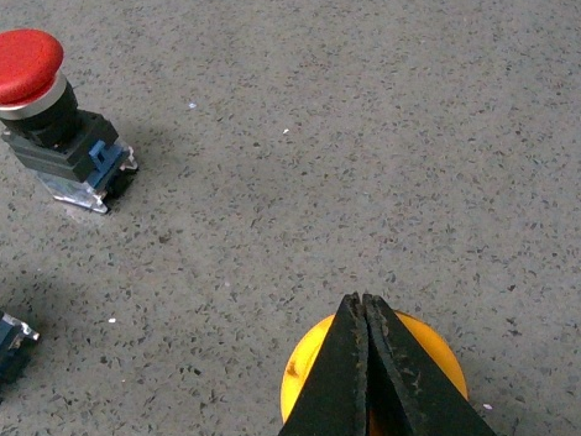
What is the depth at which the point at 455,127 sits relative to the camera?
241mm

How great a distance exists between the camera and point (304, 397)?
71 mm

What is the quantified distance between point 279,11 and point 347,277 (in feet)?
0.636

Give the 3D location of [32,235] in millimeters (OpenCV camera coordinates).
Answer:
(-121, 8, 234)

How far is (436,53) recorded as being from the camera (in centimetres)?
27.3

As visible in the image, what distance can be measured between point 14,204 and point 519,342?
237 mm

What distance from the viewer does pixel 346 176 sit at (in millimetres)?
232

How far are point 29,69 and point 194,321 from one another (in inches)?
4.48

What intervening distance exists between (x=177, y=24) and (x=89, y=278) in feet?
0.598

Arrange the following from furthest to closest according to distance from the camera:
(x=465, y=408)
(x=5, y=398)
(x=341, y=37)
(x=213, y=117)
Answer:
(x=341, y=37) → (x=213, y=117) → (x=5, y=398) → (x=465, y=408)

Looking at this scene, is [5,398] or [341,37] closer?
[5,398]

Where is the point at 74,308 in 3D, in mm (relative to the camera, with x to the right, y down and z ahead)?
(-91, 38, 210)

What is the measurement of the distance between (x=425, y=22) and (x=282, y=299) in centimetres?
19.4

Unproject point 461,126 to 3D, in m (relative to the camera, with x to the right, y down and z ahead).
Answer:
(0.085, -0.046, 0.241)

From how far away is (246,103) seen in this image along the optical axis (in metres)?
0.268

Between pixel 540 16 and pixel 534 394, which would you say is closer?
pixel 534 394

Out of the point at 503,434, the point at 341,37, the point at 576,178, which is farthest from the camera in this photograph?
the point at 341,37

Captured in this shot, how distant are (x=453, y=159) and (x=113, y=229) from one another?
0.534 ft

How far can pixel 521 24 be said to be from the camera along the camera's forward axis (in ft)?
0.918

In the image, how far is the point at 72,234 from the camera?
232 millimetres

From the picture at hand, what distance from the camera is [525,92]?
0.819 ft

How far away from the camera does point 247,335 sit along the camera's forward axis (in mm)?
195
